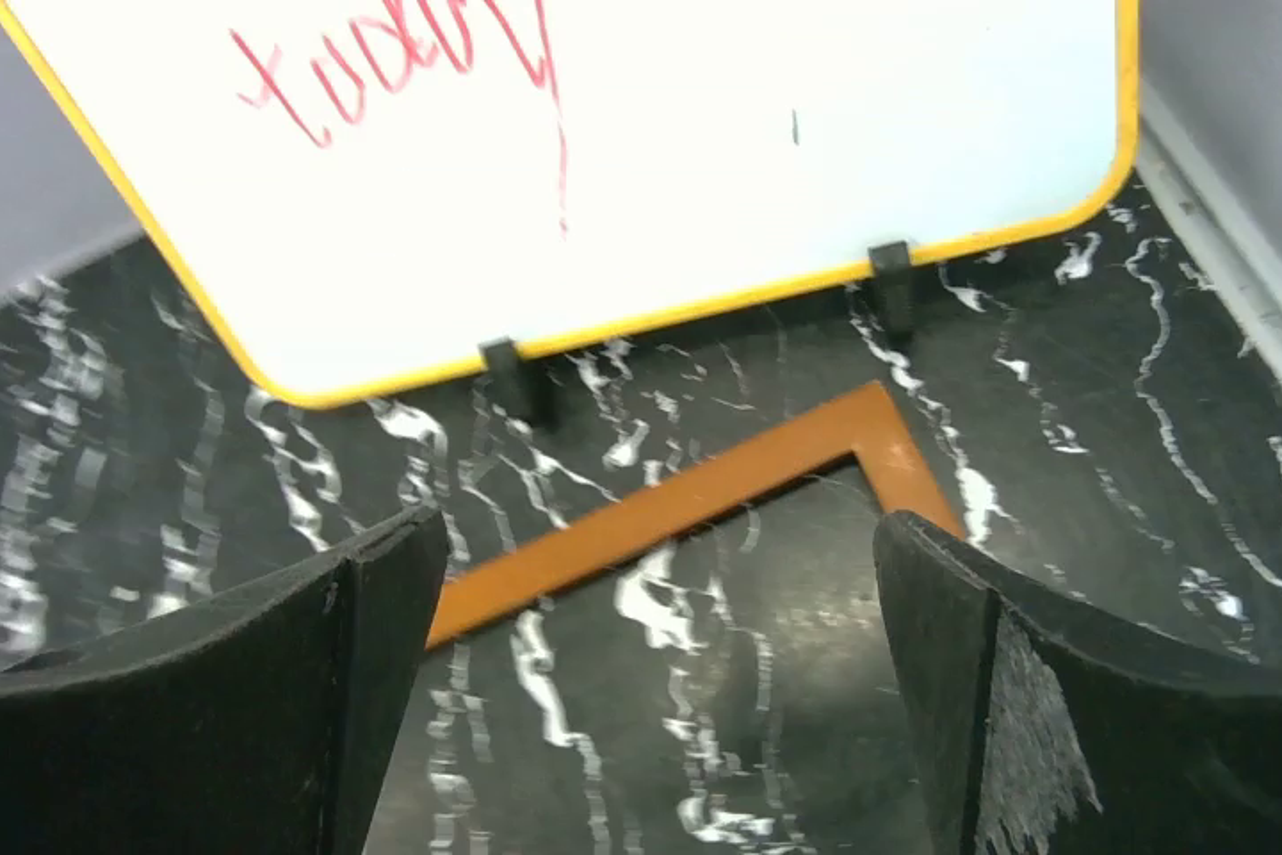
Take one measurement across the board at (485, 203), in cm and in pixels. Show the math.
Real span ~ 34.8 cm
Endpoints: (130, 203), (1101, 203)
Span in pixels = 1101 - 130 = 971 px
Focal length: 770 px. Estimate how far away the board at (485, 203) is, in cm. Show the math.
Distance = focal length * real span / span in pixels = 770 * 34.8 / 971 = 27.6 cm
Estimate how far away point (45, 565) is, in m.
0.368
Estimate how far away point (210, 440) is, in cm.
36.4
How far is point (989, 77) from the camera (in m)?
0.241
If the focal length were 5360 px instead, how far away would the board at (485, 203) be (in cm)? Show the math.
Distance = focal length * real span / span in pixels = 5360 * 34.8 / 971 = 192.1 cm
